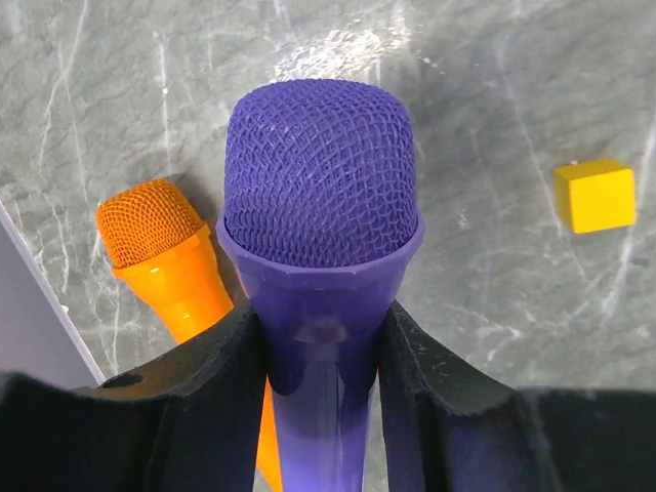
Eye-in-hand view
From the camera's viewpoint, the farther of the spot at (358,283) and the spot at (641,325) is the spot at (641,325).
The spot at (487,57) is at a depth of nineteen centimetres.
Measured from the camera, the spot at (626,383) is twenty-four centimetres away.
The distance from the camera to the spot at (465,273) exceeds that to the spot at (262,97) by fourteen centimetres.
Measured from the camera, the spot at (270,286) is ten centimetres away.
